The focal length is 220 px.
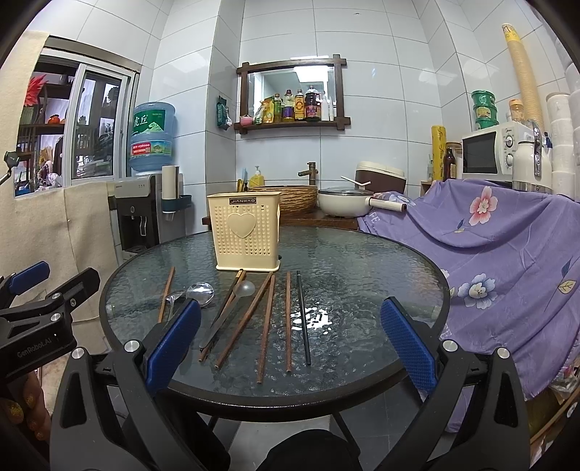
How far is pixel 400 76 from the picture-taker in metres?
1.130

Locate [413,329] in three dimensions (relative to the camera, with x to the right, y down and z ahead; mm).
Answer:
(52, 40, 77)

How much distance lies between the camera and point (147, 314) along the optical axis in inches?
10.75

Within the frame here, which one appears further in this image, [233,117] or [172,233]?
[233,117]

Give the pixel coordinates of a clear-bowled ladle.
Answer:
[244,289]

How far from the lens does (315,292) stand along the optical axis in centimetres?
36.2

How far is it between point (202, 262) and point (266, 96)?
1355 millimetres

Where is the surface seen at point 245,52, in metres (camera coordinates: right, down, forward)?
(-0.335, -1.400, 1.280)

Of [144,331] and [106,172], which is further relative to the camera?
[106,172]

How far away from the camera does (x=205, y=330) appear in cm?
25.5

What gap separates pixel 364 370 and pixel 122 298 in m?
0.394

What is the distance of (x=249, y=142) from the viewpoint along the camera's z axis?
1454 mm

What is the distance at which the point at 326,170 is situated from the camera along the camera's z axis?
4.607 feet

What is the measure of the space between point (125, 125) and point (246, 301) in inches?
54.90

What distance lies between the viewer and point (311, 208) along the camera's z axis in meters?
1.193

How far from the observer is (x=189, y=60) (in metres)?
0.986

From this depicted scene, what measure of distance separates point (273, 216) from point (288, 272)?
0.369ft

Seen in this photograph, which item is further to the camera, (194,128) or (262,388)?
(194,128)
